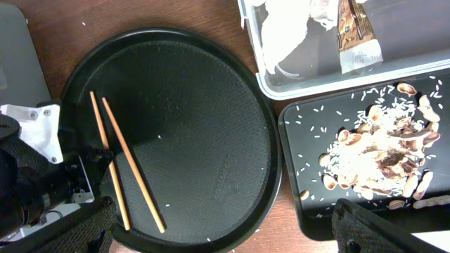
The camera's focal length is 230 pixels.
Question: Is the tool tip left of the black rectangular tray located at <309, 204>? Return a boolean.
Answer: true

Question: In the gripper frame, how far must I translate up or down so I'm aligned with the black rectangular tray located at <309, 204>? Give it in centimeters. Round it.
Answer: down by 17 cm

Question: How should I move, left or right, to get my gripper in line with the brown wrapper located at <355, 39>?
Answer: right

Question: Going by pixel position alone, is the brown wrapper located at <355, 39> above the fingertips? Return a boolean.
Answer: true

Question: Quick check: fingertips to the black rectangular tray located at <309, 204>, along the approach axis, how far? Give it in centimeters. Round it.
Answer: around 18 cm

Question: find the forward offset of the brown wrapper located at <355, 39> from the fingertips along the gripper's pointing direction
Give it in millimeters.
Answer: around 161 mm

